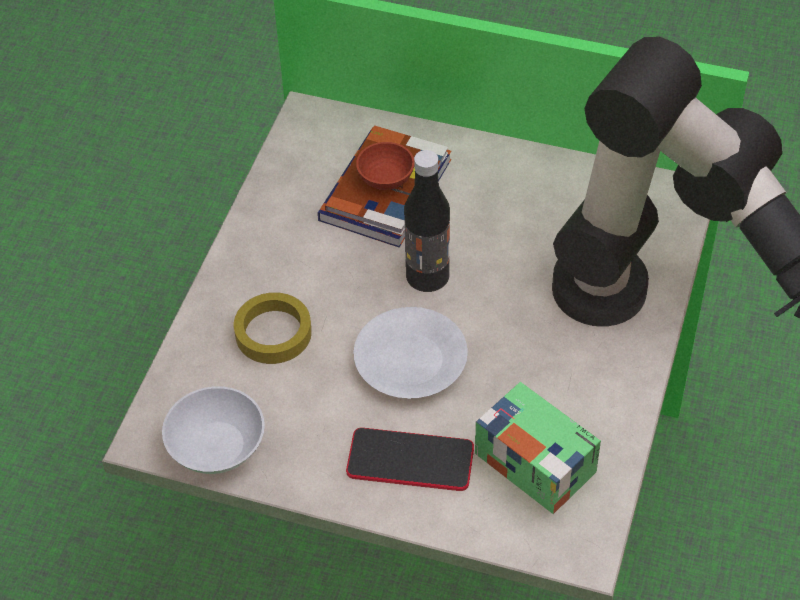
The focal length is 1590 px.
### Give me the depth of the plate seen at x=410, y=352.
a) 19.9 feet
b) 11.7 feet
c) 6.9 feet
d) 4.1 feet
c

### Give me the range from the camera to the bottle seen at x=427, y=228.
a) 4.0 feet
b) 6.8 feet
b

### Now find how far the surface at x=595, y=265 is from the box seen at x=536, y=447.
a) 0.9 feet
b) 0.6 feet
a

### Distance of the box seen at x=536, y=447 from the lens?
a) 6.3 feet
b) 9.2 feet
a

